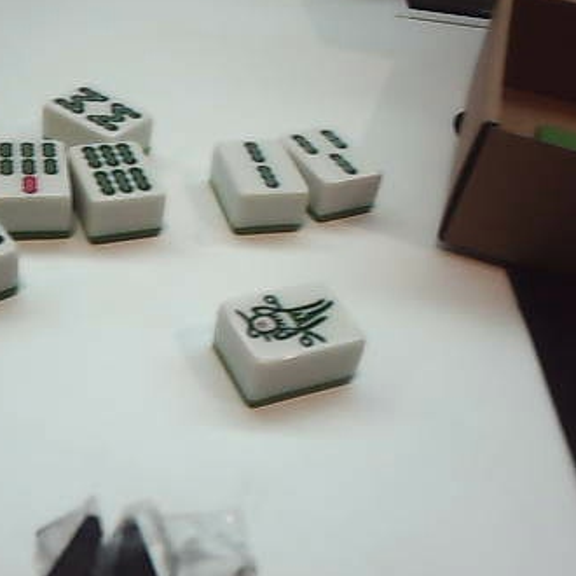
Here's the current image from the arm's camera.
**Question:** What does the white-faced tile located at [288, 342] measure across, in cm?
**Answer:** About 4.8 centimetres.

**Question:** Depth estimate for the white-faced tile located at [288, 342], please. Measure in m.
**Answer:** About 0.265 metres.

